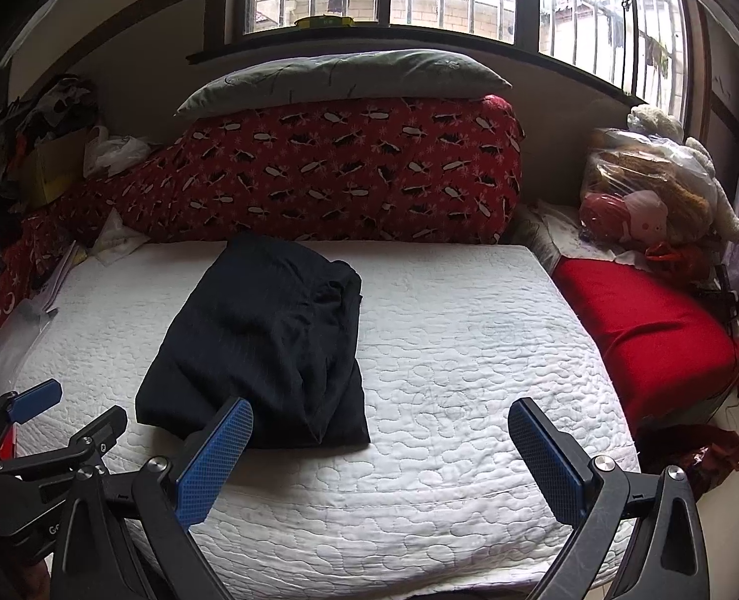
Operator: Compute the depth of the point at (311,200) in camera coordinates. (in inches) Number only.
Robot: 24.1
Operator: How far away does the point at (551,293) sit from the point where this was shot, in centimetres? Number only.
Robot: 46.2
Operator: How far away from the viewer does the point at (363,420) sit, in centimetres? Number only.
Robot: 26.7
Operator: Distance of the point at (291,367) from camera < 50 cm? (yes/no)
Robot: Yes.
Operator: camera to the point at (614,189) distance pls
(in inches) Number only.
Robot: 22.3
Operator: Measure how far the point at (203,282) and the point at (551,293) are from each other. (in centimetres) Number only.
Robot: 54.1
